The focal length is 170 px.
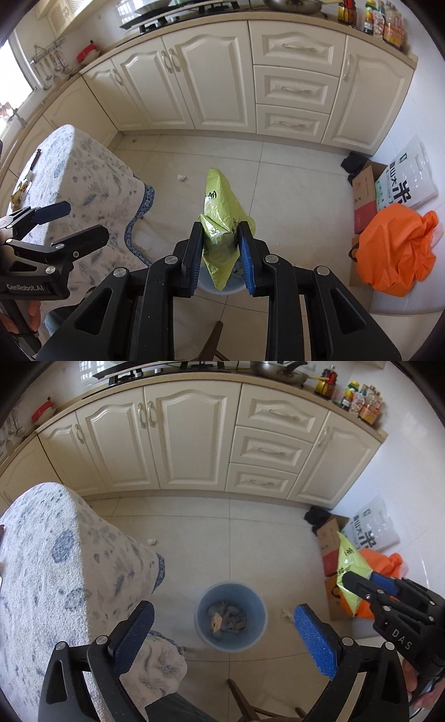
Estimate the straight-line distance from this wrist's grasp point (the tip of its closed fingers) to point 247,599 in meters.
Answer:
0.589

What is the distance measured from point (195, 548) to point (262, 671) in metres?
0.717

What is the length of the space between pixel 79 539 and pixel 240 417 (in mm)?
755

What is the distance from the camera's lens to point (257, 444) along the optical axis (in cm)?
70.9

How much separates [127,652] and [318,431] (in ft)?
3.124

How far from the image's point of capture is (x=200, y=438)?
2.234 ft

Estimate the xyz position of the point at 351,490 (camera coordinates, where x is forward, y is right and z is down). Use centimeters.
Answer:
(87.0, 83.0, -42.6)

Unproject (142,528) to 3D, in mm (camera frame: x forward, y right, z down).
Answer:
(946, -473, -157)

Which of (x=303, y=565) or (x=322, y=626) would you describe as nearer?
(x=322, y=626)

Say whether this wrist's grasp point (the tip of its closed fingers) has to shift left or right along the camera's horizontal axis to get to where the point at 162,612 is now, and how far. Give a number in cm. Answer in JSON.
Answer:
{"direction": "left", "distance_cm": 29.0}

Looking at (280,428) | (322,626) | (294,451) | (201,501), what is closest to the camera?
(322,626)

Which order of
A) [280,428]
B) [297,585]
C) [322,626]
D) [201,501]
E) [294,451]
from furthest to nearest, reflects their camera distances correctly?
1. [201,501]
2. [297,585]
3. [294,451]
4. [280,428]
5. [322,626]

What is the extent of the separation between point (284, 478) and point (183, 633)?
3.201 ft

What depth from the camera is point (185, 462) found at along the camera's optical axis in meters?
0.814

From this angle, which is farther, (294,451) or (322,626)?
(294,451)

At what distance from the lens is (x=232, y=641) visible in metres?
0.686

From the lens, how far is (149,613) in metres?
0.096

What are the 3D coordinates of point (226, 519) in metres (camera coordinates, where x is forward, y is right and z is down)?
(1.033, 0.015, -0.216)

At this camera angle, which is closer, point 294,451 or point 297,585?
point 294,451

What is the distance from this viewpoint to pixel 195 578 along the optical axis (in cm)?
86.1

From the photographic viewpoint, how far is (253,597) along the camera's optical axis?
64.6 cm

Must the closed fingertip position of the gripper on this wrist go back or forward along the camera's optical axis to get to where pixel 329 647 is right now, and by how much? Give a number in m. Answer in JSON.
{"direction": "back", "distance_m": 0.069}

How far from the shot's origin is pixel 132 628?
0.074 meters

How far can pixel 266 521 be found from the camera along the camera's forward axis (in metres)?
1.061

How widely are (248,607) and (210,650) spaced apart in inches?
10.63

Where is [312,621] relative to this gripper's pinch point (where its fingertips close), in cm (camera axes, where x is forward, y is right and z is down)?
(-4.7, 4.9, 0.2)

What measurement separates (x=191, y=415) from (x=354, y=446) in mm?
822
